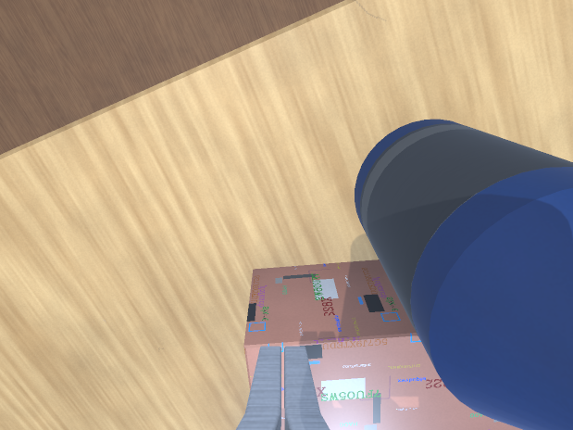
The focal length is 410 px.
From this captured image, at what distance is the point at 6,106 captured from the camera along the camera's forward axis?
3.203ft

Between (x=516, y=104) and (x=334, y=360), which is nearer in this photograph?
(x=334, y=360)

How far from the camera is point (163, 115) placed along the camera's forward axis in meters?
0.183

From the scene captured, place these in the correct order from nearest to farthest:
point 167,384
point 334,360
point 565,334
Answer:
point 565,334, point 334,360, point 167,384

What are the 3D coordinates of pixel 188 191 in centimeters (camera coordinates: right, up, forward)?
(-4.7, 1.1, 19.6)

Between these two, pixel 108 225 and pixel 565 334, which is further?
pixel 108 225

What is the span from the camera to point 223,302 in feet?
0.714

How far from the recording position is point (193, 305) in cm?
21.8

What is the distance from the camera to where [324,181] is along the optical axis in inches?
7.69

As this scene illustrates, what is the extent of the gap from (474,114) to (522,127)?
0.079 ft

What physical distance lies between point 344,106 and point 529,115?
8.5 cm

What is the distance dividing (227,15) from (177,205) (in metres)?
0.849

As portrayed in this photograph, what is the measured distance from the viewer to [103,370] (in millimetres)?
232

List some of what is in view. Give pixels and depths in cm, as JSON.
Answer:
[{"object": "bottle", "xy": [484, 266], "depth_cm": 8.9}]

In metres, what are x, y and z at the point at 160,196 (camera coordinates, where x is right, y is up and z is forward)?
(-0.061, 0.009, 0.196)

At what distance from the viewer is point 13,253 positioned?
0.673ft

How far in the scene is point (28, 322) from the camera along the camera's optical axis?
22.0cm
